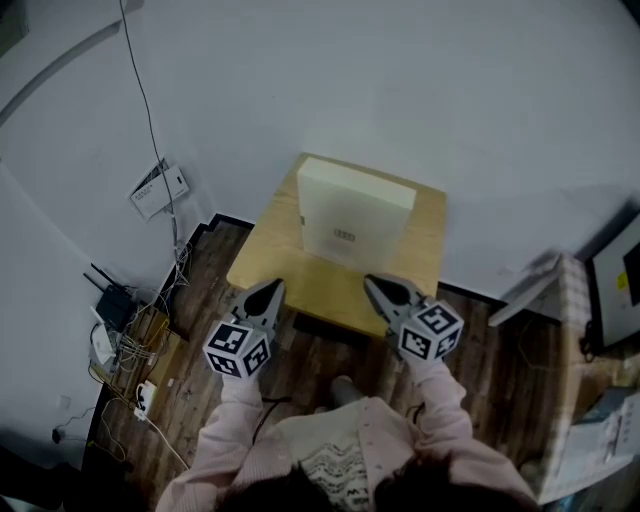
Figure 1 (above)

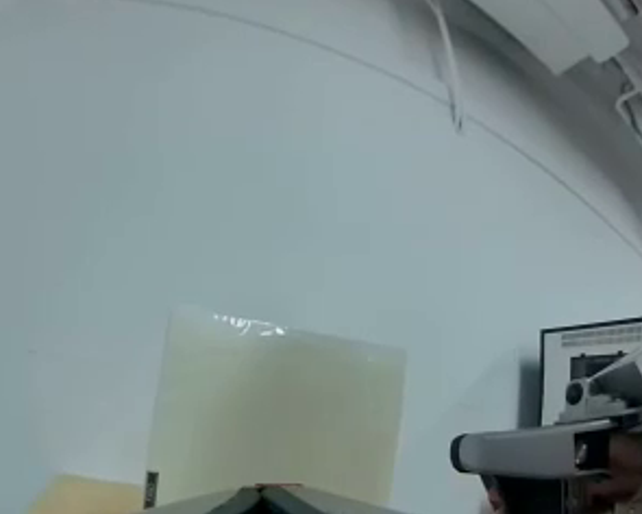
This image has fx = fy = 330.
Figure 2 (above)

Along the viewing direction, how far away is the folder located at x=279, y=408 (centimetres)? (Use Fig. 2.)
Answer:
Around 25.8 cm.
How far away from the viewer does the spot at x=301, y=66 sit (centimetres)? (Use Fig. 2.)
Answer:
Around 108.0 cm.
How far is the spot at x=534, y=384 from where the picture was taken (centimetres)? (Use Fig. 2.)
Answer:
Around 112.9 cm.
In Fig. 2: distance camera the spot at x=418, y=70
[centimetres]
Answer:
Around 138.7 cm.
